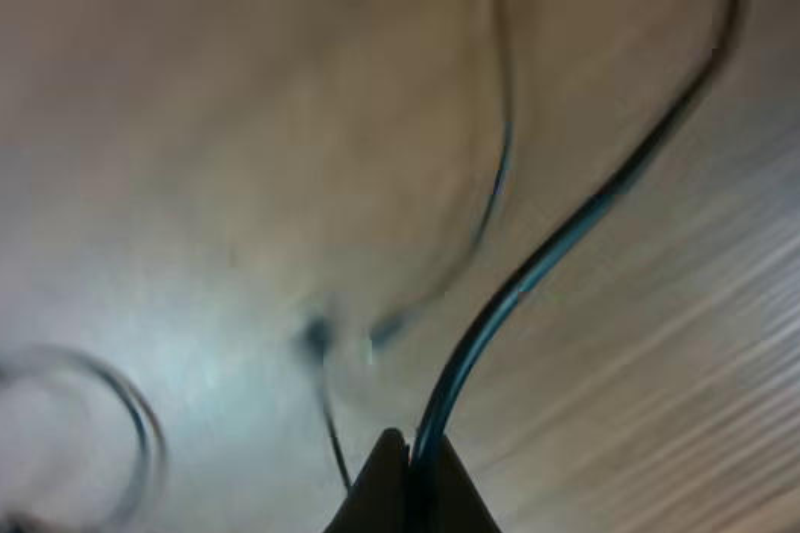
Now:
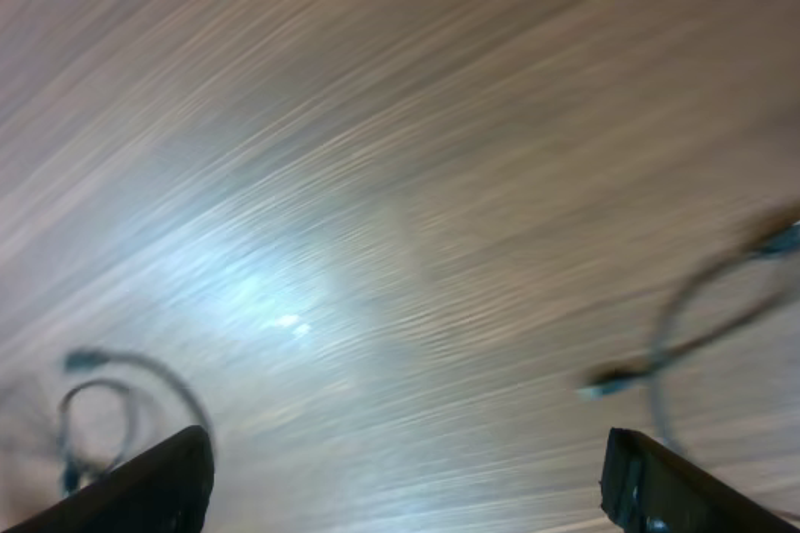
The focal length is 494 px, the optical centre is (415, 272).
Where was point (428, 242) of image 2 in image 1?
[354, 95]
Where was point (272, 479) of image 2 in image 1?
[235, 448]
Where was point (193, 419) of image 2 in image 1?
[124, 406]
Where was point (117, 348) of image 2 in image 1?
[13, 347]
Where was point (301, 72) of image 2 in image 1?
out of view
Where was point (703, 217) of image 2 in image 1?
out of view
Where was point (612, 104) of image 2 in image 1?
out of view
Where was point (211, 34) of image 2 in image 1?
out of view
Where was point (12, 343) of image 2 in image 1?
out of view
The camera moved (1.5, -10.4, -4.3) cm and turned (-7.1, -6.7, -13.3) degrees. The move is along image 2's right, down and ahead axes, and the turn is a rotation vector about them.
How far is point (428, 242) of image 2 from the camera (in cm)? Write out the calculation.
Same point in image 1: (354, 95)
Lens distortion: small
With the camera's turn undone = (354, 95) rotated by (7.1, 6.7, 13.3) degrees = (462, 20)
Parallax in y = 20 - 242 = -222 px
Pixels from centre = 20 - 272 = -252 px
Depth = (focal length · move down - pixels from centre · move ahead) / parallax = (494 · (-10.4) - (-252) · (-4.3)) / (-222) = (-5137.6 - 1083.6) / (-222) = -6221.2 / (-222) = 28.0 cm
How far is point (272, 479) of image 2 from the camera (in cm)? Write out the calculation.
Same point in image 1: (235, 448)
Lens distortion: small
With the camera's turn undone = (235, 448) rotated by (7.1, 6.7, 13.3) degrees = (276, 341)
Parallax in y = 341 - 479 = -138 px
Pixels from centre = 341 - 272 = 69 px
Depth = (focal length · move down - pixels from centre · move ahead) / parallax = (494 · (-10.4) - 69 · (-4.3)) / (-138) = (-5137.6 - (-296.7)) / (-138) = -4840.9 / (-138) = 35.1 cm
